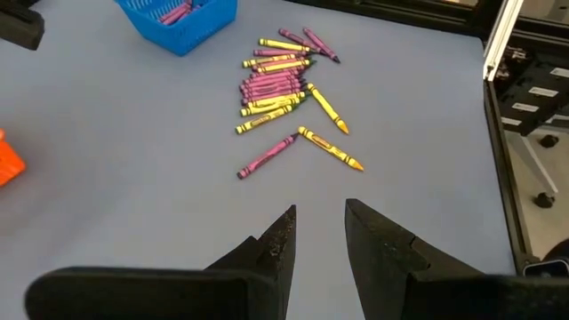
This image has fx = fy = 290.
[INFO] the spot at pixel x=234, y=200 observed depth (inches): 12.0
[INFO] depth of the spot at pixel x=320, y=14 (inches): 19.6
[INFO] depth at the spot at pixel x=386, y=132 (inches): 14.5
[INFO] the spot at pixel x=150, y=191 depth estimate (inches): 11.9
